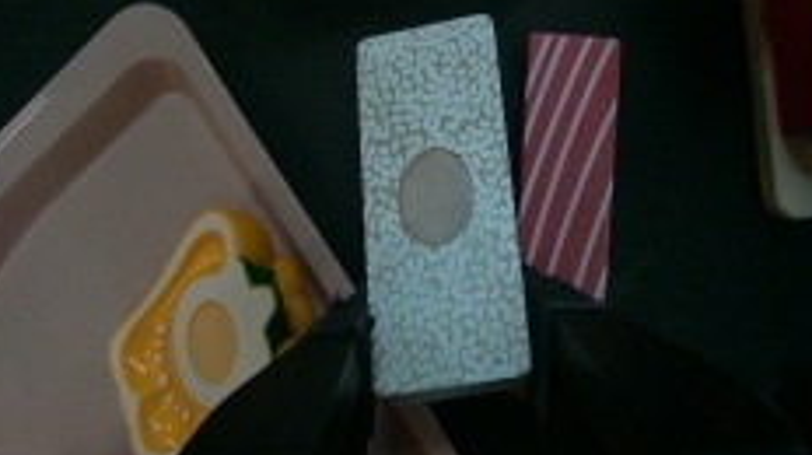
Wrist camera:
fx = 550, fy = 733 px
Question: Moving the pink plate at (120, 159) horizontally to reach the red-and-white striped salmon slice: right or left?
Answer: right

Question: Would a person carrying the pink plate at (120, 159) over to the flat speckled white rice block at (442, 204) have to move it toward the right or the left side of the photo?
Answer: right

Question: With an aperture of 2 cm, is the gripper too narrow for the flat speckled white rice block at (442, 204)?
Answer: Yes

